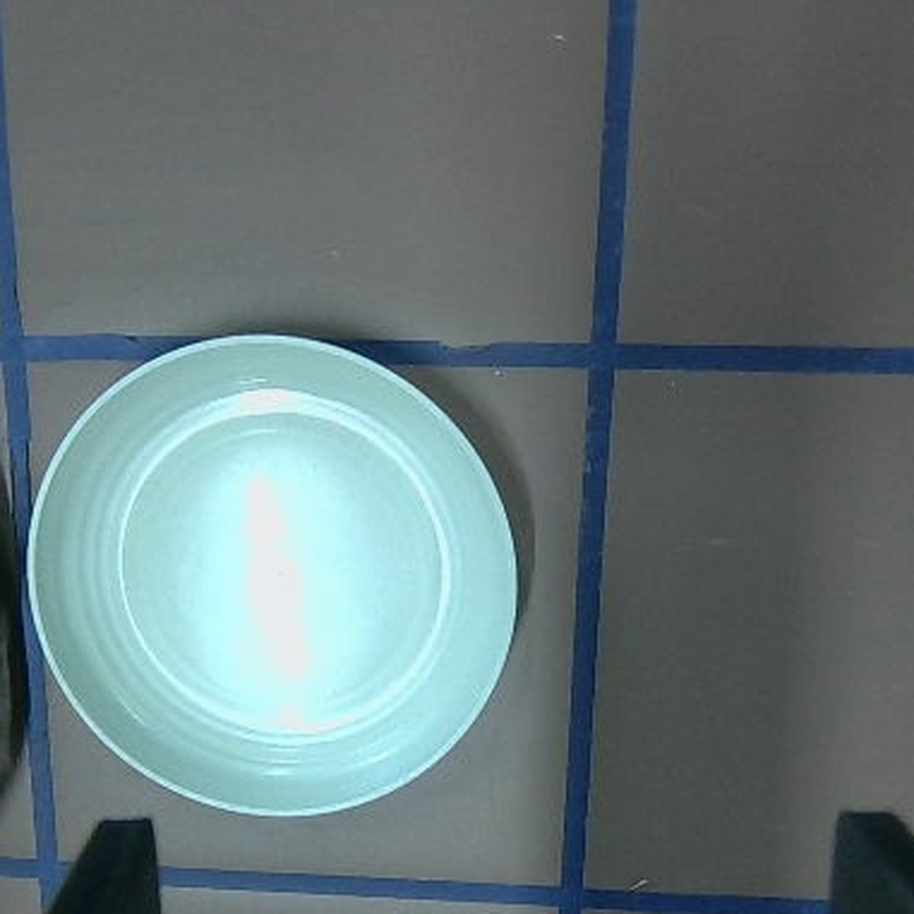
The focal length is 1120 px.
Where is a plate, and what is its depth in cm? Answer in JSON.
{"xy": [274, 576], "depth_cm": 46.5}
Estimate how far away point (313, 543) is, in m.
0.461
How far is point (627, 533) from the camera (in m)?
0.456
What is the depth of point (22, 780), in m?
0.506
